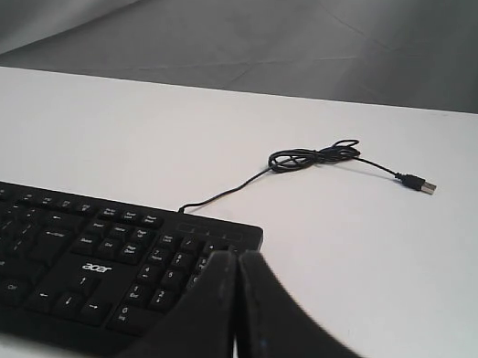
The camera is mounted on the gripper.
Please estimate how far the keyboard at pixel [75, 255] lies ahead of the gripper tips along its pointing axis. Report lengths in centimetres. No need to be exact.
22
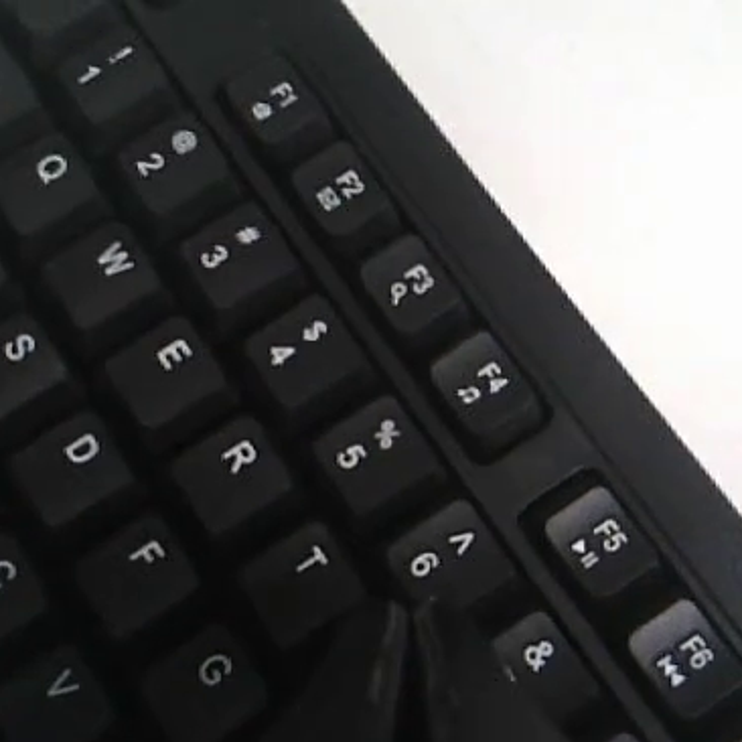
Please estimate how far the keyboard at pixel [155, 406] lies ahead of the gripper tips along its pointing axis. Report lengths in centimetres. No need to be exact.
4
